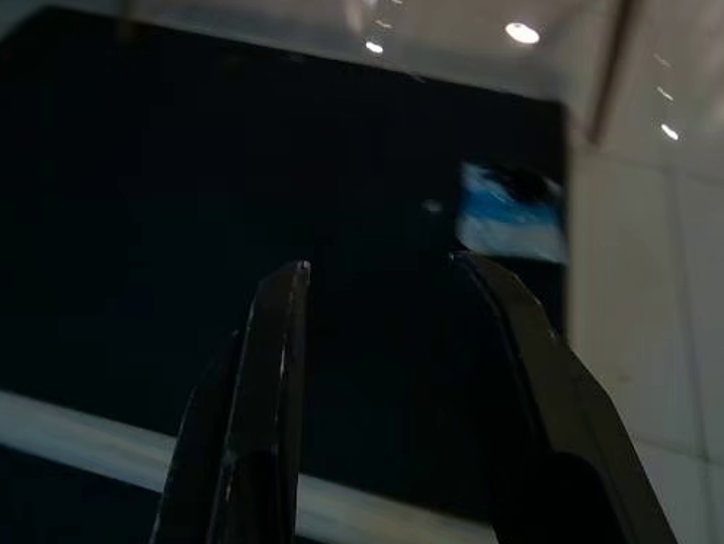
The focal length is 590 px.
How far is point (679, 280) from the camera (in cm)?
91.7
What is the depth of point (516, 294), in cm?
8.9
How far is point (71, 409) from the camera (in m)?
0.750
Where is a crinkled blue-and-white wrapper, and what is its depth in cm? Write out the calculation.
Pixel: (511, 216)
Endpoints: (459, 207), (565, 220)
Span in the image = sqrt((565 - 459)^2 + (220 - 207)^2) = 107 px
Real span: about 17.4 cm
Distance = focal length * real span / span in the image = 590 * 17.4 / 107 = 95.9 cm
